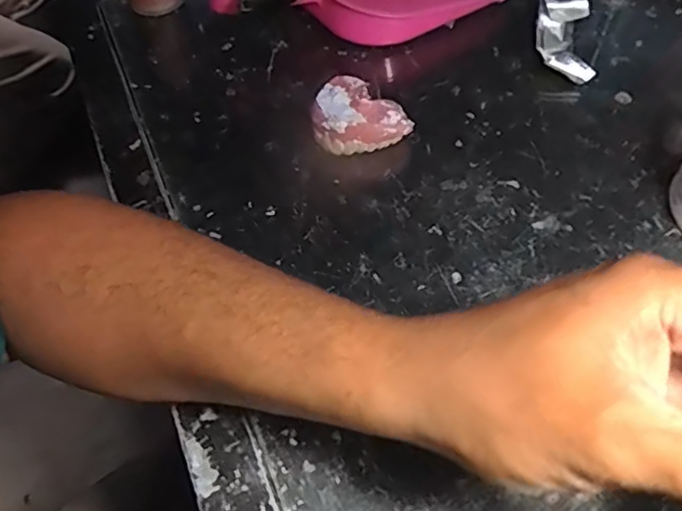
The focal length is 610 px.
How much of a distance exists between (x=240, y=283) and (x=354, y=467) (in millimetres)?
102

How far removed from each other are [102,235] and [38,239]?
3.2 cm

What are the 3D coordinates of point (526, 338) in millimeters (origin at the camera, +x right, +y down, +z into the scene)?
(55, 25, 190)

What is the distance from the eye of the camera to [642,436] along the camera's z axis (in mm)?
167

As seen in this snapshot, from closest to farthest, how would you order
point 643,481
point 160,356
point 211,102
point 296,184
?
point 643,481 < point 160,356 < point 296,184 < point 211,102

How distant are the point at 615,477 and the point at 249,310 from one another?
0.427ft

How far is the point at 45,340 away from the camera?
10.74 inches

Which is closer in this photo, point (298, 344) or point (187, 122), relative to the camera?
point (298, 344)

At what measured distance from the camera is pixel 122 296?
0.26m

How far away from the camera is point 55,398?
3.943ft

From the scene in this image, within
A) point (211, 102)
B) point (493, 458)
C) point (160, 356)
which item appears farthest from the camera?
point (211, 102)

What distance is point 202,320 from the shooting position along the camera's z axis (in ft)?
0.79

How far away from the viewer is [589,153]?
0.39 meters

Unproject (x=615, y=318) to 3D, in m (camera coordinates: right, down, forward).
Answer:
(0.078, 0.018, 0.183)

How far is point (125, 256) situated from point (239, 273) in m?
0.05

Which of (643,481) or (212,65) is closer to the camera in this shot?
(643,481)

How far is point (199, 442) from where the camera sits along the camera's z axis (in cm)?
29.1

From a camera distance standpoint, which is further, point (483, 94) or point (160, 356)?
point (483, 94)

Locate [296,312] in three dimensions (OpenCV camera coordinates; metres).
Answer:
(-0.017, 0.021, 0.232)

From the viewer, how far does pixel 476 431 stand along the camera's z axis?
191 millimetres

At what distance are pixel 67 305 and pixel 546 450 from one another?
19.8 cm

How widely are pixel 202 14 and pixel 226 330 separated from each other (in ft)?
1.14

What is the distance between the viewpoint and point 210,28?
18.70 inches
